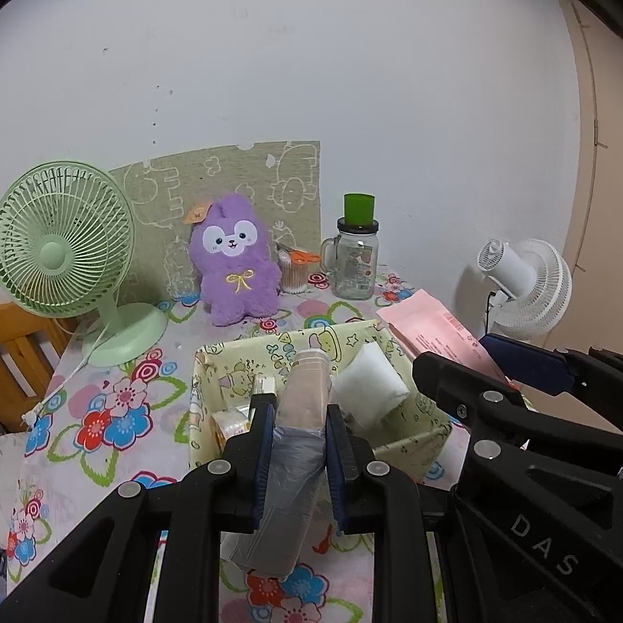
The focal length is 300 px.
Depth from the camera, the purple plush as reference: is the yellow patterned box at (217,379) farther or closer?
=> closer
is a 180 mm opening between the fingers too small for the purple plush? Answer yes or no.
=> no
The green desk fan is where the pink packet has to end up. Which way does it move, left or right?
=> left
Moving the purple plush horizontally to reach the pink packet: right or left?
=> right
